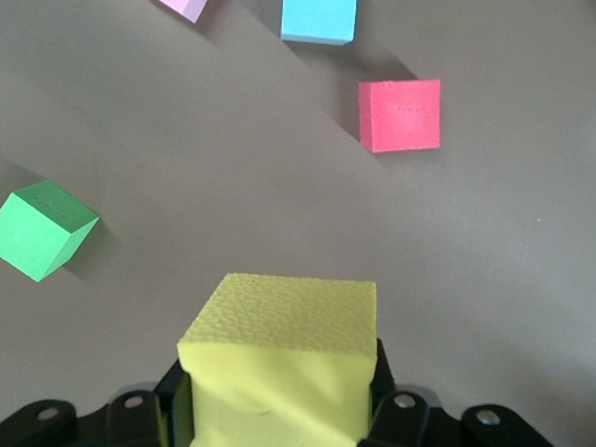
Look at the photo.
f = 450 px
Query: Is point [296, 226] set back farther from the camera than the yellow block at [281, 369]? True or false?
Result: True.
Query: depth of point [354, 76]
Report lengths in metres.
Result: Point [354, 76] sits about 0.433 m away.
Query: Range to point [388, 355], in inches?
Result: Maybe 20.9 in.
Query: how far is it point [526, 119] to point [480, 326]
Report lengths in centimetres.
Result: My estimate is 24.0 cm.
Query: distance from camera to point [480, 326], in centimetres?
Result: Roughly 52.3 cm.
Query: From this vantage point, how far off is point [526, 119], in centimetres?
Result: 45.1 cm.
